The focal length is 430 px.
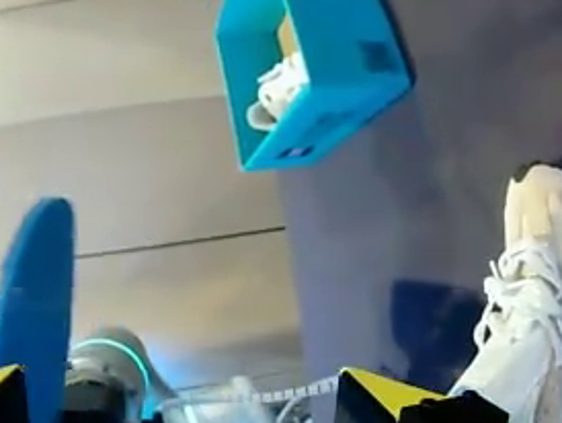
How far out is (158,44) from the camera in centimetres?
195.6

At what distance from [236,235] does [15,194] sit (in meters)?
1.081

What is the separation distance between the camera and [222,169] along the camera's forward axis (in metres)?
2.019

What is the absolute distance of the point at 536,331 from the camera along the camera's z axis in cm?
24.8

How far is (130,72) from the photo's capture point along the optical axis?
1.853 m

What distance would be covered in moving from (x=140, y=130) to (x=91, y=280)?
0.750m

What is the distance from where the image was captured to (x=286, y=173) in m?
0.986

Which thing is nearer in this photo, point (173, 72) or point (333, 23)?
point (333, 23)

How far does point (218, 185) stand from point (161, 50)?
0.725 meters

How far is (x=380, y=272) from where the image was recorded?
2.113ft

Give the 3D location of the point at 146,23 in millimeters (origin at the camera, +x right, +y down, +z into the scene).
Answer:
(-648, -971, 1986)

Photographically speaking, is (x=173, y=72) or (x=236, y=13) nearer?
(x=236, y=13)

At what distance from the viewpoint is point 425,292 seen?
0.536m

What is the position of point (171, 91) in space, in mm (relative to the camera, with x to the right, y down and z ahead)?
(-486, -552, 1873)

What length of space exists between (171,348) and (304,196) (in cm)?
147.9

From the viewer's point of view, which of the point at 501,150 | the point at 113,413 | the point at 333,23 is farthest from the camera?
the point at 333,23

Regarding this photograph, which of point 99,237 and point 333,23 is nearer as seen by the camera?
point 333,23

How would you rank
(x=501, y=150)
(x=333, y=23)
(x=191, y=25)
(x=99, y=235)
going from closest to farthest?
(x=501, y=150)
(x=333, y=23)
(x=99, y=235)
(x=191, y=25)

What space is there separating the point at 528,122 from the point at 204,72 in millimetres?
1812

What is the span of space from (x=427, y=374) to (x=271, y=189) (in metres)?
1.636

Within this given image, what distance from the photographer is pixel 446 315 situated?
0.497 m

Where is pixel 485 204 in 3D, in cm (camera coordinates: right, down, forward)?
(21.6, -0.8, 41.7)

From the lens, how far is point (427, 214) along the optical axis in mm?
515
